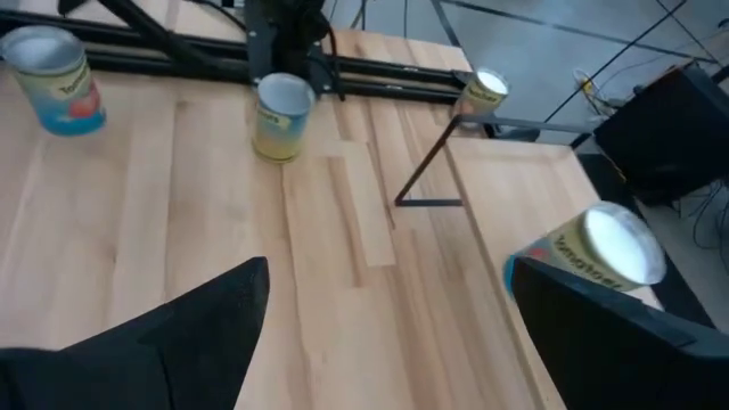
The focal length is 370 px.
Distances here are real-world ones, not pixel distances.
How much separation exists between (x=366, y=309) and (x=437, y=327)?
0.311ft

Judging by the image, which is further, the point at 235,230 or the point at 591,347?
the point at 235,230

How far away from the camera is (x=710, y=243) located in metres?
2.177

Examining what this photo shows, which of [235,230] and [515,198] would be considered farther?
[235,230]

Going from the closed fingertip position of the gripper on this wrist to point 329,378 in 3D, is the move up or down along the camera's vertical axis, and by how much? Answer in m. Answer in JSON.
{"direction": "down", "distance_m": 0.161}

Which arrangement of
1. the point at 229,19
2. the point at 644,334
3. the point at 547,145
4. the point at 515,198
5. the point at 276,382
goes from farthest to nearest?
the point at 229,19 > the point at 547,145 > the point at 515,198 > the point at 276,382 > the point at 644,334

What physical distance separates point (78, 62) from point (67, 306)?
0.247 m

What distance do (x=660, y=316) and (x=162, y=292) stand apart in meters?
0.413

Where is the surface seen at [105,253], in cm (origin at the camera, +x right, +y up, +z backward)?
(-26.7, -4.7, -38.3)

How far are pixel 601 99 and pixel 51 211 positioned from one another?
3.161 metres

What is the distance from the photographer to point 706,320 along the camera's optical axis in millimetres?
1828

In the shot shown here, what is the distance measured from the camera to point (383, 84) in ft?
2.112

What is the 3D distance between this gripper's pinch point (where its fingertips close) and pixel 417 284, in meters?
0.385

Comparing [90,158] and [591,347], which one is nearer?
[591,347]

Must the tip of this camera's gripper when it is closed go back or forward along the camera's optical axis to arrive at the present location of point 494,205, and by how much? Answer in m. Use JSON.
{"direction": "forward", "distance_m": 0.280}

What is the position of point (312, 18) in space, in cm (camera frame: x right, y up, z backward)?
(-6.8, 25.8, -50.4)

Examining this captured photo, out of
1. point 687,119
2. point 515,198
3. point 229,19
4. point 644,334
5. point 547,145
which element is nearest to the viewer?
point 644,334

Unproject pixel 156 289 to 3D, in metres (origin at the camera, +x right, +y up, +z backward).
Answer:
(-0.212, -0.085, -0.381)

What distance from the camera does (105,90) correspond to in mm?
482

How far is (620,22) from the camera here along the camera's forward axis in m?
3.534

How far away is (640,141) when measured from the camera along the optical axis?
6.924ft

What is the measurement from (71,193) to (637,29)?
15.390 ft

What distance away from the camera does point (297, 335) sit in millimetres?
402

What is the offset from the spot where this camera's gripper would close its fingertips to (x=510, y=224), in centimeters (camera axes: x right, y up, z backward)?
(14.2, 0.1, -27.3)

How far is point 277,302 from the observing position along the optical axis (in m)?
0.413

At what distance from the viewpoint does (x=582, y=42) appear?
310.3 centimetres

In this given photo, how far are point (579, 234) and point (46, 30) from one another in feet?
1.777
